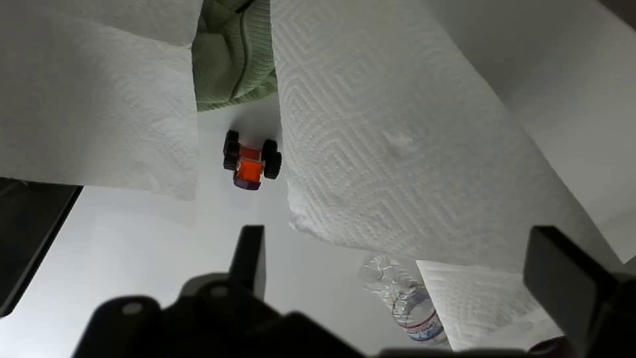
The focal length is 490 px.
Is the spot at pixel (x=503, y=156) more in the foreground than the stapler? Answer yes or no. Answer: This image doesn't seem to have a stapler in it.
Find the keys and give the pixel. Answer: This photo doesn't show any keys.
